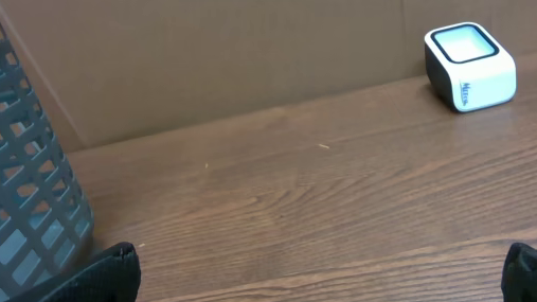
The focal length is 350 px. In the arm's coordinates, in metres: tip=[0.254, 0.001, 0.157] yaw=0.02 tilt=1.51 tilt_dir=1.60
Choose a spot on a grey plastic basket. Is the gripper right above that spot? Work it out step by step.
Grey plastic basket: pixel (19, 182)
Where the gripper would land: below the image
Error right in the image ≈ -0.256 m
Error up in the image ≈ 0.159 m
Image right, in the arm's axes = (cos(yaw), sin(yaw)) = (cos(0.02), sin(0.02)) = (1.000, 0.020)
Image up, in the arm's axes = (-sin(yaw), cos(yaw)) = (-0.020, 1.000)
Move = error right · image right + error up · image up = -0.256 · (1.000, 0.020) + 0.159 · (-0.020, 1.000) = (-0.259, 0.154) m
Goal = tip + move = (0.254, 0.001) + (-0.259, 0.154) = (-0.005, 0.155) m
Length of the move = √((-0.259)² + 0.154²) = 0.301 m
Lined up (within 0.02 m)? 0.301 ≥ 0.02, so no
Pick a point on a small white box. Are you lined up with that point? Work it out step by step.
Small white box: pixel (470, 66)
Where the gripper would land: below the image
Error right in the image ≈ 0.191 m
Error up in the image ≈ 0.380 m
Image right, in the arm's axes = (cos(yaw), sin(yaw)) = (cos(0.02), sin(0.02)) = (1.000, 0.020)
Image up, in the arm's axes = (-sin(yaw), cos(yaw)) = (-0.020, 1.000)
Move = error right · image right + error up · image up = 0.191 · (1.000, 0.020) + 0.380 · (-0.020, 1.000) = (0.183, 0.384) m
Goal = tip + move = (0.254, 0.001) + (0.183, 0.384) = (0.437, 0.385) m
Length of the move = √(0.183² + 0.384²) = 0.425 m
Lined up (within 0.02 m)? 0.425 ≥ 0.02, so no
